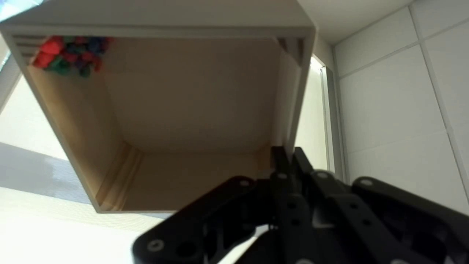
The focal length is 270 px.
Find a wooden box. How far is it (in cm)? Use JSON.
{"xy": [168, 125], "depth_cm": 22.3}
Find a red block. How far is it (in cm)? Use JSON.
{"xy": [52, 46], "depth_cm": 13.1}
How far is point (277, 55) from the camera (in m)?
0.191
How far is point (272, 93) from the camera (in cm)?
20.9
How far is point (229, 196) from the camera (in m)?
0.109
